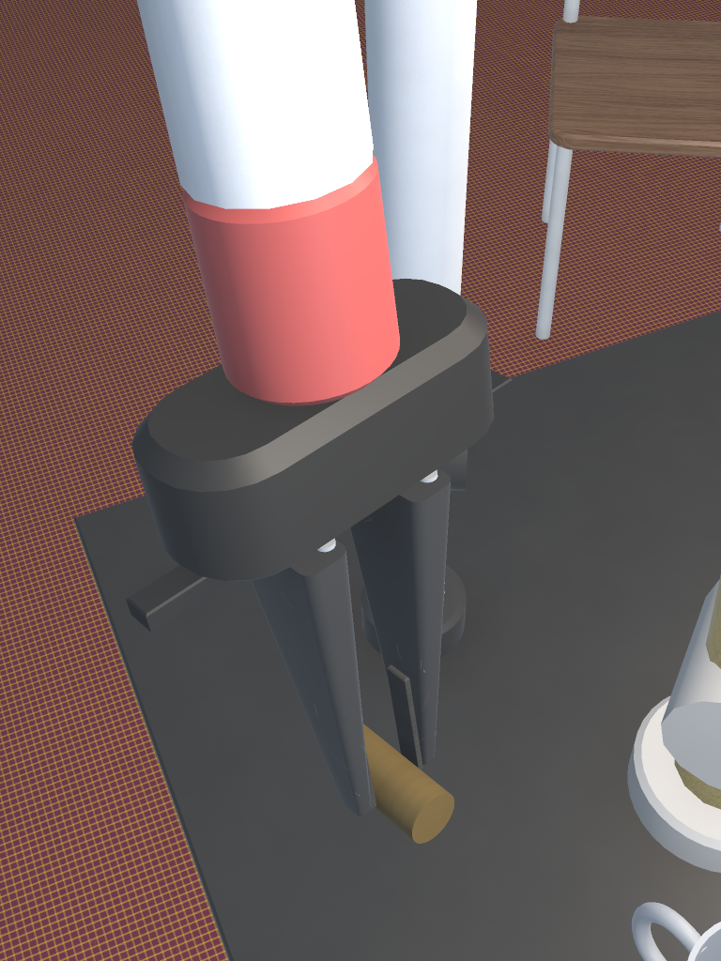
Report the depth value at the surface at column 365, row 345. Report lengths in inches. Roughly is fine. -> 10 in
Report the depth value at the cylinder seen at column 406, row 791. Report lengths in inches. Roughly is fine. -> 15 in
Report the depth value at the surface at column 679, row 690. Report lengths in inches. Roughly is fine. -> 25 in
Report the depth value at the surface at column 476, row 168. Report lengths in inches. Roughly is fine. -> 110 in
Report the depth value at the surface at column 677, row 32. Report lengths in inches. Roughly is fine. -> 89 in
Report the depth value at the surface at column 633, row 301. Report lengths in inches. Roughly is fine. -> 97 in
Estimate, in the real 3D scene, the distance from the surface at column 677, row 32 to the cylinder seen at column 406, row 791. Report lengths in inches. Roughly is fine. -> 86 in
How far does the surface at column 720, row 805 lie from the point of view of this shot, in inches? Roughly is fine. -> 28 in
